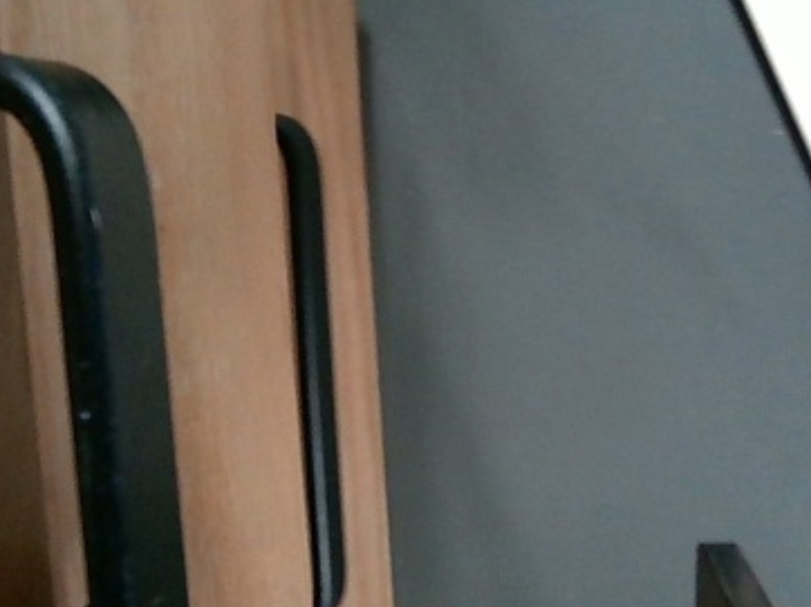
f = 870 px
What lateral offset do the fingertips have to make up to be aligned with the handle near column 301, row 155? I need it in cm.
Close to 5.0 cm left.
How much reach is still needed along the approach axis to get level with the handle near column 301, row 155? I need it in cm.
Estimated 12.7 cm.
